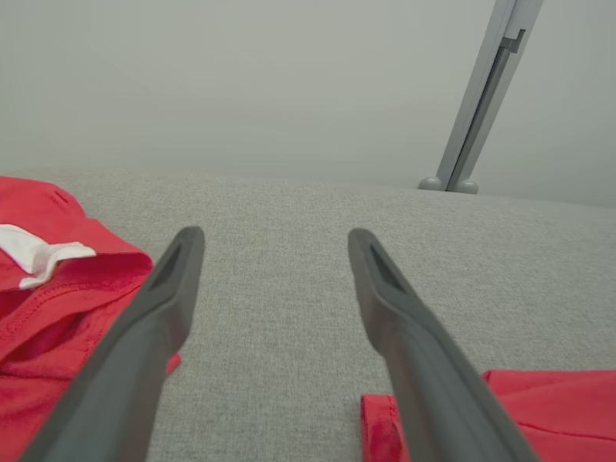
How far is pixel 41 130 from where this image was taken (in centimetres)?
65.0

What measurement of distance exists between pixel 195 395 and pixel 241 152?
1.792 feet

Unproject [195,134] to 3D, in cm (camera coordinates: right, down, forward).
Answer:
(-20.3, -17.3, 66.0)

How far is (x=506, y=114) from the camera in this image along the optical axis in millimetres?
646

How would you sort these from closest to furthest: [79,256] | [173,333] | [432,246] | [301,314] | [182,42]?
[173,333], [79,256], [301,314], [432,246], [182,42]

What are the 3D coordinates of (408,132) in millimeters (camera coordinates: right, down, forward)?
(174, -172, 663)

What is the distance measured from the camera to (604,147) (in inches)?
26.77

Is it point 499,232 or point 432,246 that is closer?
point 432,246

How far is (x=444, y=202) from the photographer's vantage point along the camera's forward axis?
39.0cm

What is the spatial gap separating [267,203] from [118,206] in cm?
13.1

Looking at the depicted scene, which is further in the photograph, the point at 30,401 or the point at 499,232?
the point at 499,232

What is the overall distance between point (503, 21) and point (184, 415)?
65.6cm

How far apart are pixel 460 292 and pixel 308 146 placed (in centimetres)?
46.1

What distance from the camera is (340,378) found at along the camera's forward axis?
0.682 ft

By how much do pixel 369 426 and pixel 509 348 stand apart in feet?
0.36

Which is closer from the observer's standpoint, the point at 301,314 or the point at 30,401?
the point at 30,401

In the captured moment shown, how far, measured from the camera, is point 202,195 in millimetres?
352

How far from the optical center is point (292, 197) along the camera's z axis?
1.204 feet

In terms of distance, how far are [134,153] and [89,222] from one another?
0.49 metres

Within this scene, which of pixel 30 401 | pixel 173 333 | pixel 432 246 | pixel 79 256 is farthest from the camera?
pixel 432 246

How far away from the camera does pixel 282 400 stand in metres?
0.20

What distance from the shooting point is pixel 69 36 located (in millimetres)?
558

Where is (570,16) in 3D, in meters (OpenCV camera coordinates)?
(0.389, -0.318, 0.554)
